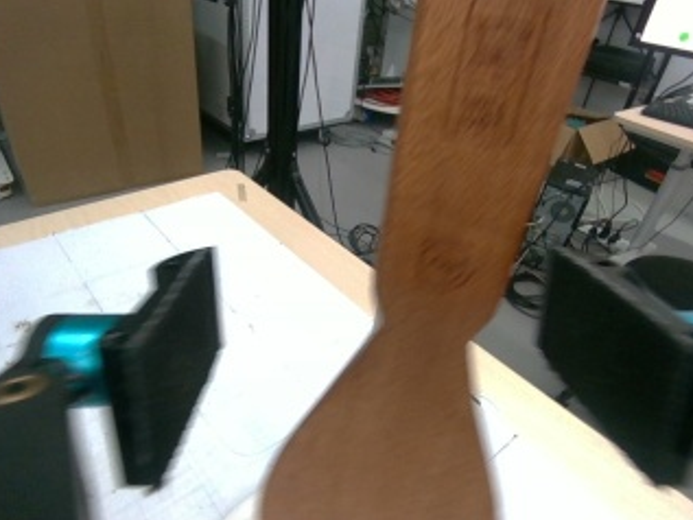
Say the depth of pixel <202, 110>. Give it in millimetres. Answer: about 2494 mm
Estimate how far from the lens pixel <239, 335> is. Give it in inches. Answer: about 21.2 in
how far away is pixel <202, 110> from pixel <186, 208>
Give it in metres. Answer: about 1.942 m
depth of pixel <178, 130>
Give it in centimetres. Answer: about 206.2 cm
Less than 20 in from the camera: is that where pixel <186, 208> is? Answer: no
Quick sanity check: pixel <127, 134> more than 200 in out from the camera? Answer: no
